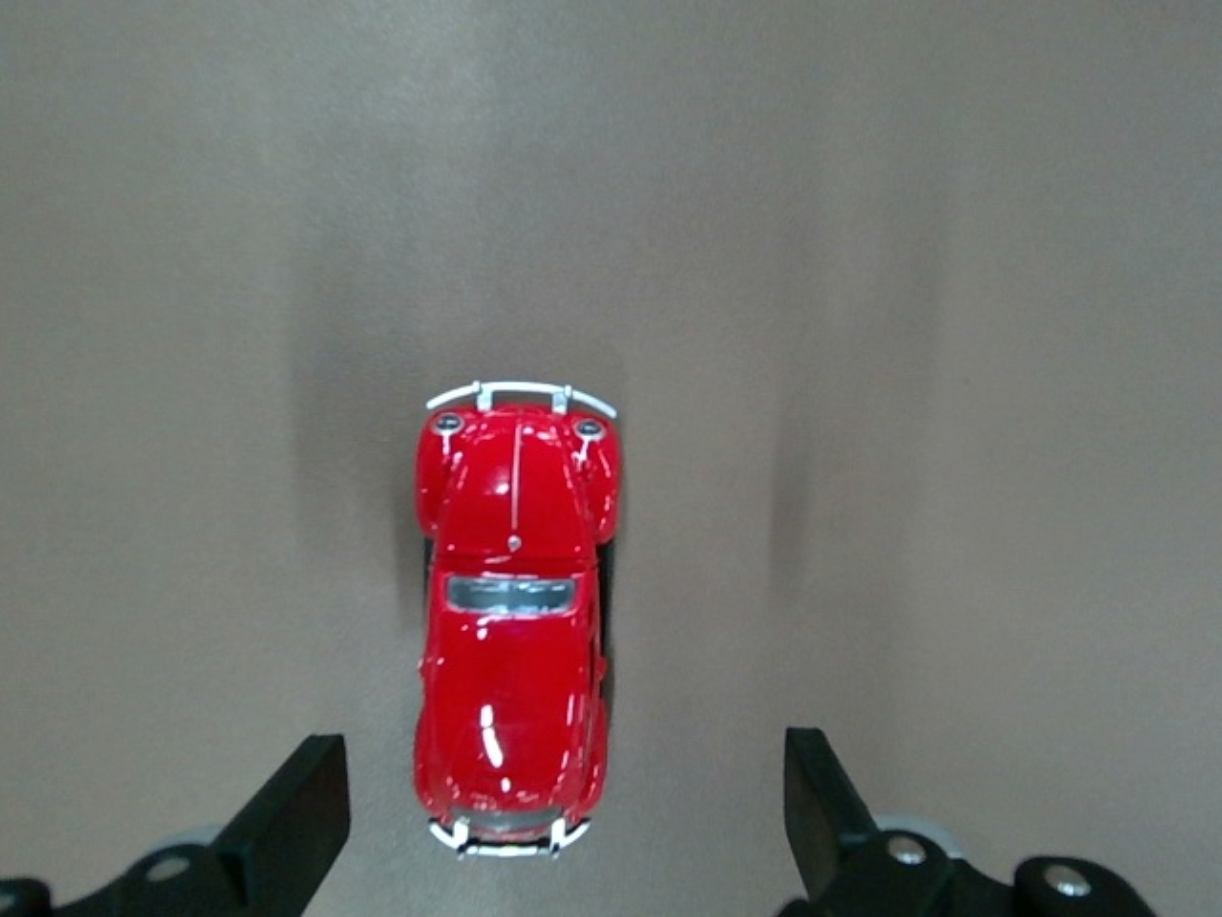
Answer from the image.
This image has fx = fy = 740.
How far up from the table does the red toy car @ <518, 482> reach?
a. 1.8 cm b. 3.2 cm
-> b.
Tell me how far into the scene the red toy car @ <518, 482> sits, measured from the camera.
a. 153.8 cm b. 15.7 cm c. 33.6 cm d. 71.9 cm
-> b.
